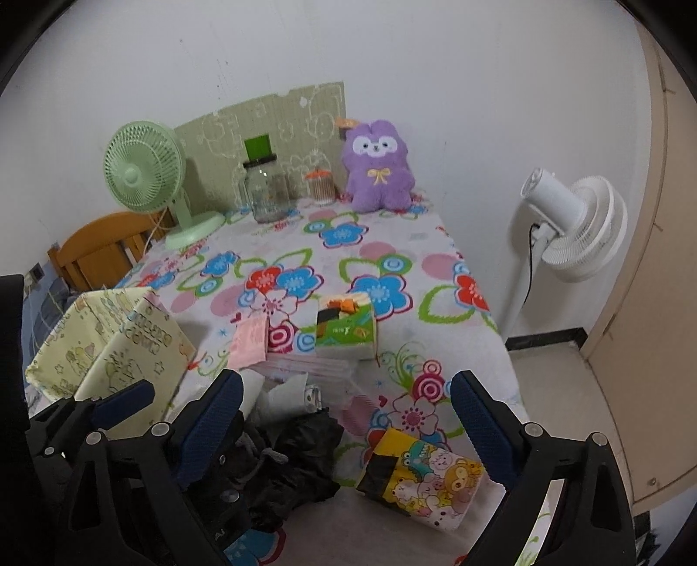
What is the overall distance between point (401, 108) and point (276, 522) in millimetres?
690

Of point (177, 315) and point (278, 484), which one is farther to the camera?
point (177, 315)

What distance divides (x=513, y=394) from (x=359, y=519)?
0.522 ft

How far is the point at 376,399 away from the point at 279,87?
2.106 ft

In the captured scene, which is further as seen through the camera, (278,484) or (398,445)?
(398,445)

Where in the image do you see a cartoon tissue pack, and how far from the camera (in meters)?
(418,479), 0.134 meters

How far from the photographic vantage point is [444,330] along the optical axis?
0.257 m

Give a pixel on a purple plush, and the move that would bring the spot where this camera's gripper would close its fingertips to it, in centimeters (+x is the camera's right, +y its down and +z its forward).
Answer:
[377,168], offset (5.8, -28.4, 33.8)

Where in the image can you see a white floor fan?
(575, 227)

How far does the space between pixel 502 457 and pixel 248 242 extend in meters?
0.501

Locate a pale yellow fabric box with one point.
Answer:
(109, 344)

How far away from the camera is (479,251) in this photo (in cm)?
71.0

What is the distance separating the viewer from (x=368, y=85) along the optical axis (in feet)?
1.491

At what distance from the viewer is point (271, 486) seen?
0.123 meters

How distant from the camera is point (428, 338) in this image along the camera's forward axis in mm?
252

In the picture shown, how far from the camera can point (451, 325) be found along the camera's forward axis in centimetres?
26.1

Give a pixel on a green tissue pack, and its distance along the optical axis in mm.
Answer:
[346,327], 243 mm

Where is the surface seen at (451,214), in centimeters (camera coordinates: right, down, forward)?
(27.7, -22.0, 64.7)

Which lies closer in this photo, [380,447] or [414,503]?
[414,503]

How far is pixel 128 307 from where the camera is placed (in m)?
0.230

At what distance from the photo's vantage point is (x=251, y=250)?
44.8 centimetres

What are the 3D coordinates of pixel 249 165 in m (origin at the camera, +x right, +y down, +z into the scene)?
(-0.190, -0.261, 0.456)
